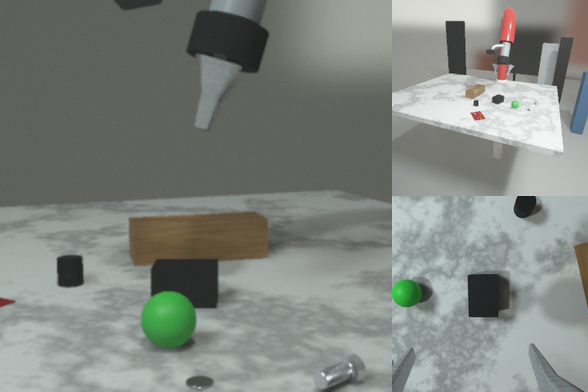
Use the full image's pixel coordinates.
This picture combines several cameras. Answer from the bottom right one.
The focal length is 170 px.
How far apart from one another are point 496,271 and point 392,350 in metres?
0.229

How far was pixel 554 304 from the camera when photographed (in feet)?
0.919

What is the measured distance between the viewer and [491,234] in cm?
26.6

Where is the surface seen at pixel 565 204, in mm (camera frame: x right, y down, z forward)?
(110, -130, 257)

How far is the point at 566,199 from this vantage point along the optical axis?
256mm

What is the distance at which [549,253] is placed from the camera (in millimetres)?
268

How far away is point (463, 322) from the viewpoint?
29.0cm

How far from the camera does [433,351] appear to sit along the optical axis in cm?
29.9

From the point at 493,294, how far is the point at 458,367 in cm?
15.3

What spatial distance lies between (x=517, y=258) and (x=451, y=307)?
0.133 meters

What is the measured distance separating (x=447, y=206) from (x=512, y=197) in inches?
3.87

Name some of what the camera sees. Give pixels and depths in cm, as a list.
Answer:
- cap (524, 206): 23.2 cm
- ball (406, 293): 24.3 cm
- block (483, 295): 24.5 cm

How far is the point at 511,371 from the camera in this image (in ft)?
0.986

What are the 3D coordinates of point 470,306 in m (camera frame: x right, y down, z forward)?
(-0.028, 0.018, 0.248)

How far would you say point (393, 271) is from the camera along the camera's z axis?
0.918 feet
